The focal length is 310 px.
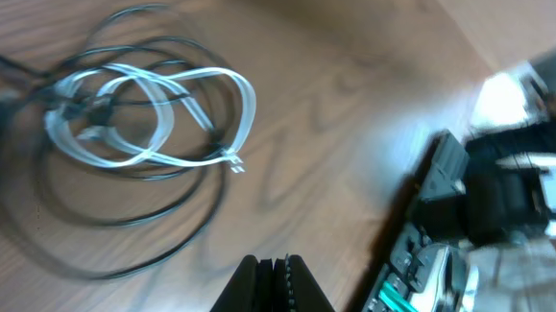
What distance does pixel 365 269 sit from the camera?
0.395 metres

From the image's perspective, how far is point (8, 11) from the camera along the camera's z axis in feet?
0.939

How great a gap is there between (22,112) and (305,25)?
1.267ft

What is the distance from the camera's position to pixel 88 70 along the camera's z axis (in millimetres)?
305

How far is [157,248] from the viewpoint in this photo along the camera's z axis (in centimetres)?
28.4

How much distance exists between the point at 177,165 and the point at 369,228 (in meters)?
0.264

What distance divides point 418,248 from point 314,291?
15.64 inches

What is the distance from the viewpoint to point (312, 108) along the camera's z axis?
440 mm

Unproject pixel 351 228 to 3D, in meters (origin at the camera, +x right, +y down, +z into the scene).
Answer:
(0.096, 0.094, 0.406)

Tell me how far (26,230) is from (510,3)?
3.132 ft

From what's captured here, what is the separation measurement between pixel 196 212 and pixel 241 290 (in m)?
0.256

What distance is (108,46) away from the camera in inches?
12.73

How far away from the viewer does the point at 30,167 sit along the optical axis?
25.5 centimetres

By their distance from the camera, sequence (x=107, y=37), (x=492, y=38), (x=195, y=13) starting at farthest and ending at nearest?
(x=492, y=38), (x=195, y=13), (x=107, y=37)

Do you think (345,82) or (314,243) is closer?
(314,243)

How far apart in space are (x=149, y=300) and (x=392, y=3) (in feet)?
2.242

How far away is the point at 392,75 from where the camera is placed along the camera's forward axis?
56.7cm

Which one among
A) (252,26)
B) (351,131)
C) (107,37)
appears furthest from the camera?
(351,131)

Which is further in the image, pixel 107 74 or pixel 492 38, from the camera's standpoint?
pixel 492 38

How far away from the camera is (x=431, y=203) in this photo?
41.6 centimetres

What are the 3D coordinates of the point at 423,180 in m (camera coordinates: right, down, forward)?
(0.225, 0.038, 0.486)

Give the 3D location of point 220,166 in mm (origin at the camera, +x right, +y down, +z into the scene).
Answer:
(-63, 12, 342)
